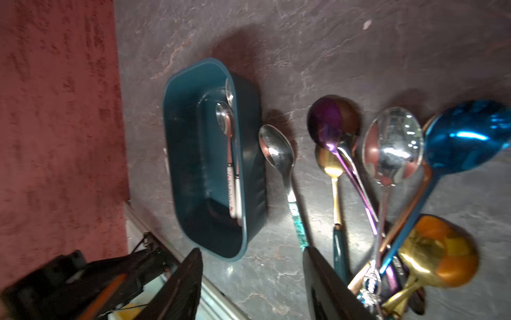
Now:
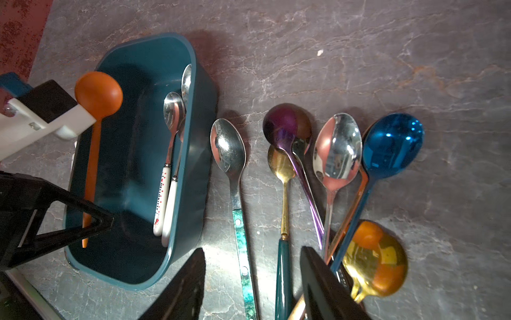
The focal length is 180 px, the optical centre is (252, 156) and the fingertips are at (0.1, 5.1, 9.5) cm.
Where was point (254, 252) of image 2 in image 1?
[312, 235]
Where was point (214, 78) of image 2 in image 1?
[253, 78]
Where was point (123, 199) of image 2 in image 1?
[205, 189]
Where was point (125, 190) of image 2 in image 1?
[204, 183]
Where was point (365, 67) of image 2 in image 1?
[433, 31]
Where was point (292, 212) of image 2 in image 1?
[344, 203]
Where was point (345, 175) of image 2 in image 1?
[402, 173]
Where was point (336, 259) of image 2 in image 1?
[392, 249]
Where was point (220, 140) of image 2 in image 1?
[269, 146]
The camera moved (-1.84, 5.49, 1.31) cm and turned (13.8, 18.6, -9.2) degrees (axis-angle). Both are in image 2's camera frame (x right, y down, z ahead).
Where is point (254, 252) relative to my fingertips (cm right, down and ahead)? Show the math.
Same point in image 1: (312, 235)
Lens distortion: small
Without the rotation = (312, 235) rotated by (-13.8, -18.6, 9.2) degrees = (237, 294)
Shift in y = 294 - 252 = 42 px
Pixels from centre = 294 - 156 = 138 px
Depth = (focal length × move down - pixels from centre × move ahead) / shift = (180 × 5.49 - 138 × 1.31) / 42 = (988.2 - 180.78) / 42 = 807.42 / 42 = 19.2 cm
Right of the camera ≈ 0.2 cm
Down from the camera ≈ 9.5 cm
Offset = (right, down, depth) - fingertips = (0.2, 9.5, 19.2) - (0.1, 5.1, 9.5) = (0.1, 4.4, 9.7) cm
If I closed now, would that point be between the fingertips? no
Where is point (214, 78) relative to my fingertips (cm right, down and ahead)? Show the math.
Same point in image 1: (253, 78)
Lens distortion: small
Without the rotation = (253, 78) rotated by (-13.8, -18.6, 9.2) degrees = (204, 120)
Shift in y = 120 - 78 = 42 px
Pixels from centre = 120 - 156 = -36 px
Depth = (focal length × move down - pixels from centre × move ahead) / shift = (180 × 5.49 - (-36) × 1.31) / 42 = (988.2 - (-47.16)) / 42 = 1035.36 / 42 = 24.7 cm
Right of the camera ≈ -5.2 cm
Down from the camera ≈ -10.0 cm
Offset = (right, down, depth) - fingertips = (-5.2, -10.0, 24.7) - (0.1, 5.1, 9.5) = (-5.3, -15.1, 15.2) cm
If I closed now, would that point be between the fingertips? no
